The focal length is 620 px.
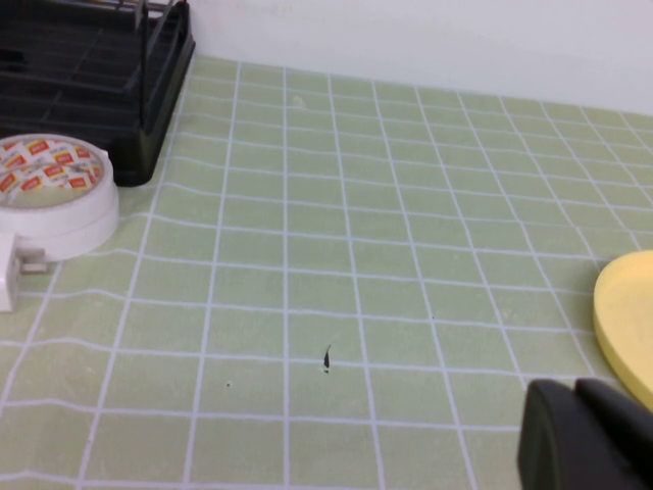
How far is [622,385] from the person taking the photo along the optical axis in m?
0.384

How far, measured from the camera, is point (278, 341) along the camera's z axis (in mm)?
360

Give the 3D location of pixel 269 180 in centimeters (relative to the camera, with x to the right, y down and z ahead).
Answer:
(-4.2, -5.9, 47.0)

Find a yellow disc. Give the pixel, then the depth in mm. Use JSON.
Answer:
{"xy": [628, 316], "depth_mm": 425}

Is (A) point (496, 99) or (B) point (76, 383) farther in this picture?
(A) point (496, 99)

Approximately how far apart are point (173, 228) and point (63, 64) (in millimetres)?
224

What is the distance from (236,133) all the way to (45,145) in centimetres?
14.8

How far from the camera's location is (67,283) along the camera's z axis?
1.197 feet

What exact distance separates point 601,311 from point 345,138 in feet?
0.808

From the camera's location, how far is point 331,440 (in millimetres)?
320

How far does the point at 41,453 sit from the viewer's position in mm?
291

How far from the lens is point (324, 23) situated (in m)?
0.627

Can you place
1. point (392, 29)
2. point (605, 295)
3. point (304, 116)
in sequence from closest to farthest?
point (605, 295) < point (304, 116) < point (392, 29)

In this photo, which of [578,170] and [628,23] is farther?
[628,23]

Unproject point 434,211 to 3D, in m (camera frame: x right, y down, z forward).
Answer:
(0.085, -0.036, 0.477)

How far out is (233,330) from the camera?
1.182 feet

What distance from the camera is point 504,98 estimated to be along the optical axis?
2.115 ft

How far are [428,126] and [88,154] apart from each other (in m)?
0.302
